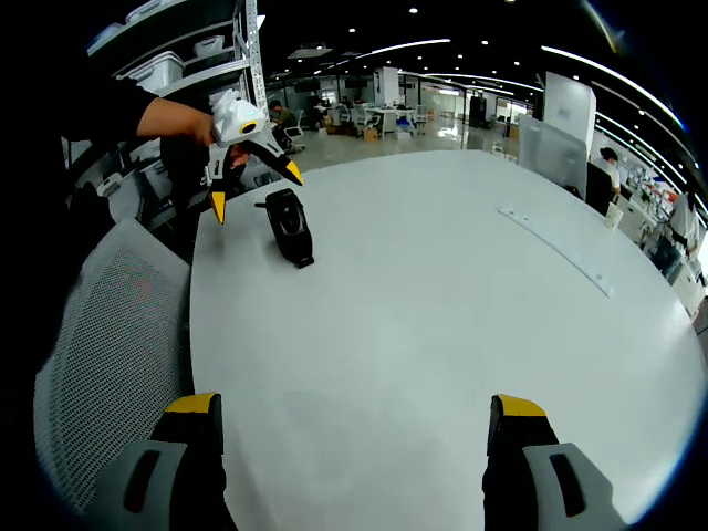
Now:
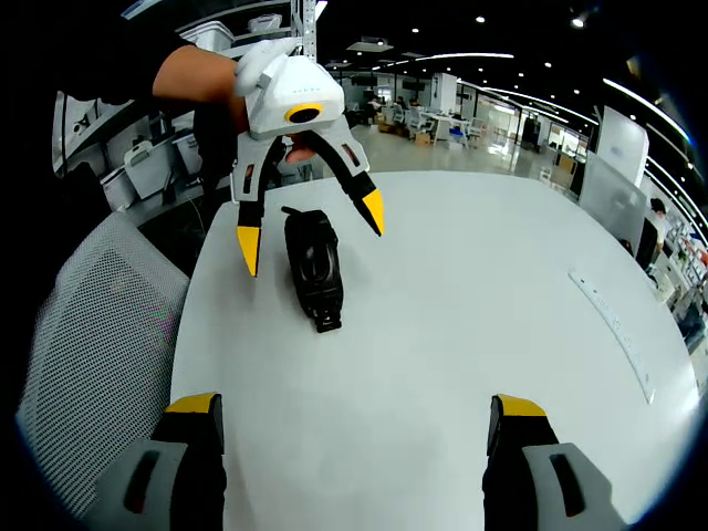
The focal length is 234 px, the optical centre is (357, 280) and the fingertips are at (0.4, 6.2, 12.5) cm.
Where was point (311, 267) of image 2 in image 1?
[288, 221]
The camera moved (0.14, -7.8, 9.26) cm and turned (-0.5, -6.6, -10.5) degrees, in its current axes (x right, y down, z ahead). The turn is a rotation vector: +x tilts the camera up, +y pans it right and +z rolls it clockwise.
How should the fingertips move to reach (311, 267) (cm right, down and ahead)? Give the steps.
Match in image 1: (288, 221)
Lens distortion: too large to triangulate
Depth by eye ~ 20.1 cm
Right of the camera = (x - centre x) * depth / focal length = (311 - 357) * 20.1 / 234 = -4.0 cm
Down from the camera = (y - centre y) * depth / focal length = (267 - 280) * 20.1 / 234 = -1.1 cm
Offset = (right, down, depth) - fingertips = (-4.0, -1.1, 20.1) - (0.4, 6.2, 12.5) = (-4.4, -7.3, 7.6) cm
Between the fingers? no
